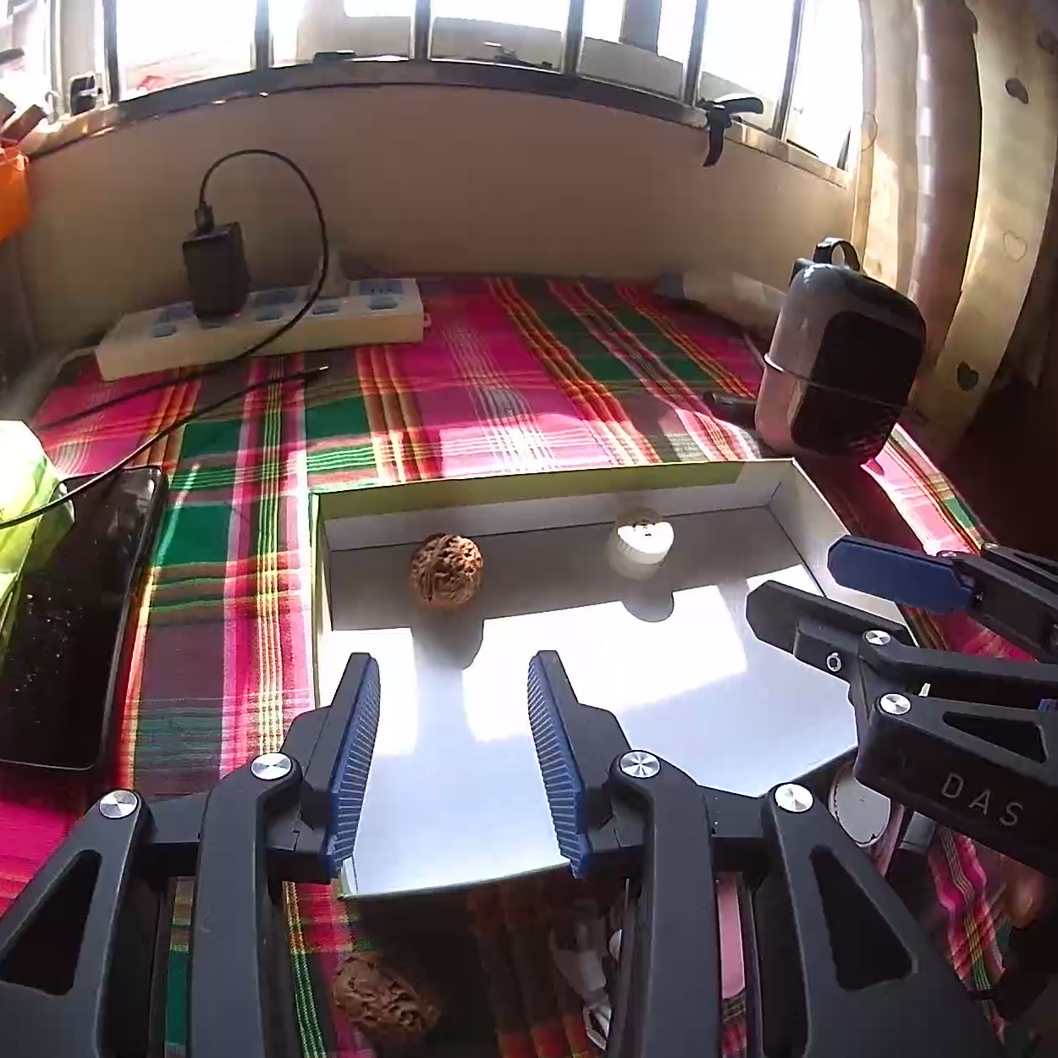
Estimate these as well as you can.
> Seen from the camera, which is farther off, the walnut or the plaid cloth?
the plaid cloth
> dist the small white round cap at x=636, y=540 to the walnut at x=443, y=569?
around 8.4 cm
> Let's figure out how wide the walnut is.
around 2.7 cm
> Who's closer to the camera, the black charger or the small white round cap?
the small white round cap
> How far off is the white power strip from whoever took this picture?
around 33.2 cm
